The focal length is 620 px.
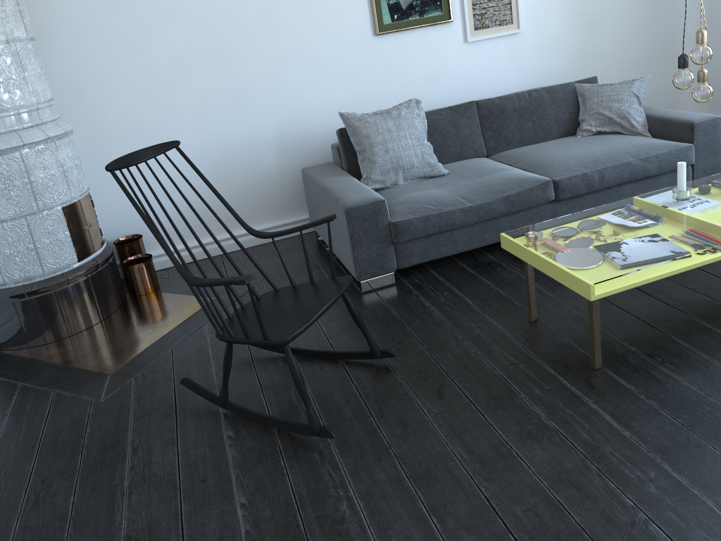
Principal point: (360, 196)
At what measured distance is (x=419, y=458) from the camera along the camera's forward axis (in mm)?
2010

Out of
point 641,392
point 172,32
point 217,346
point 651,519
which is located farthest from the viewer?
point 172,32

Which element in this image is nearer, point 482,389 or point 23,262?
point 482,389

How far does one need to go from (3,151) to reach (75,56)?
846mm

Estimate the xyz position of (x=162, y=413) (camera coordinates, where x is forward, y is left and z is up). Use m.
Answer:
(2.47, 0.79, -0.86)

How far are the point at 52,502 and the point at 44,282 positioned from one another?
1.36 meters

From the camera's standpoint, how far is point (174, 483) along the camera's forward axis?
2.07 metres

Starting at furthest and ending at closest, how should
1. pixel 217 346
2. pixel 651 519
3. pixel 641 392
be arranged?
1. pixel 217 346
2. pixel 641 392
3. pixel 651 519

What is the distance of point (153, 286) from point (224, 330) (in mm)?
1492

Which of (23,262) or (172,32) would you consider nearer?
(23,262)

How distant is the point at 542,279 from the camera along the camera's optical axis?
3.07 metres

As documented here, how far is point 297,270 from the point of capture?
12.0 ft

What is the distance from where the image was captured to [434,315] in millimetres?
2884

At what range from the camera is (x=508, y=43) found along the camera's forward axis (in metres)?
4.40

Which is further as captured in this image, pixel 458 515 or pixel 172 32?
pixel 172 32

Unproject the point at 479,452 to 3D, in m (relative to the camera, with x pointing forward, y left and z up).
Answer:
(1.99, -0.38, -0.82)

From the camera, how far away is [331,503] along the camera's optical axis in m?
1.89

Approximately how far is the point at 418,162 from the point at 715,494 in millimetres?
2250

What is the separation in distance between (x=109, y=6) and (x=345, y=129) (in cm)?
153

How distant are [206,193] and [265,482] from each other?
2.30 meters

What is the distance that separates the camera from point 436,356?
2564 mm

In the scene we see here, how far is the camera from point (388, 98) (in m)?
4.22

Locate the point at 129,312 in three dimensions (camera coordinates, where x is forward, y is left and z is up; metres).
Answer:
(3.44, 1.28, -0.64)
